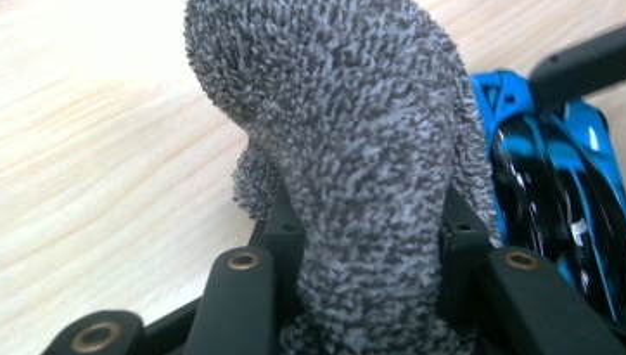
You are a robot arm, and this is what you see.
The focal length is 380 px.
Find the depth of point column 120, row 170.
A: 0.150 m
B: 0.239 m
A

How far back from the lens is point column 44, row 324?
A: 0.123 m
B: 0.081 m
A

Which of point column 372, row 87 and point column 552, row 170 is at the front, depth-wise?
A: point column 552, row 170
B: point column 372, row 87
B

